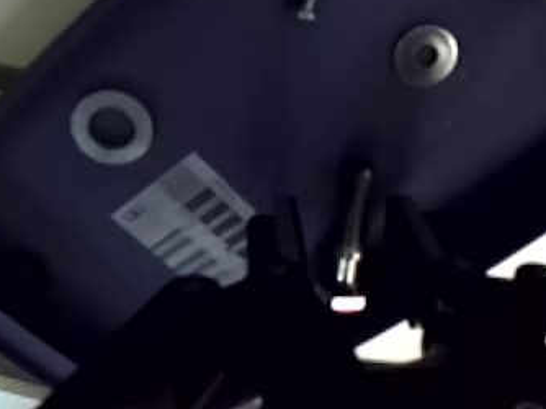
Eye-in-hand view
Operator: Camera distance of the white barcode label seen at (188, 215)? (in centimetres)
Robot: 19.1 centimetres
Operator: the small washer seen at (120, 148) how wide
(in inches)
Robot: 0.9 inches
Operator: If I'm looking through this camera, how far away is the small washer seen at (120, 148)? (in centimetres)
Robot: 17.6 centimetres
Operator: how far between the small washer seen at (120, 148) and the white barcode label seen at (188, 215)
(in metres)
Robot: 0.031 metres
